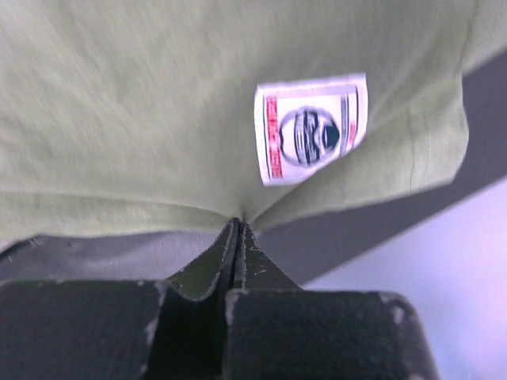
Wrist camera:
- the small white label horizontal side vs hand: right
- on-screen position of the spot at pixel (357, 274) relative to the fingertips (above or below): below
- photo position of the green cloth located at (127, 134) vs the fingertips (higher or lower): higher
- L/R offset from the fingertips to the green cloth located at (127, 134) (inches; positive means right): -1.7
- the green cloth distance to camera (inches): 4.8
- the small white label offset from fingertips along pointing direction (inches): 0.5
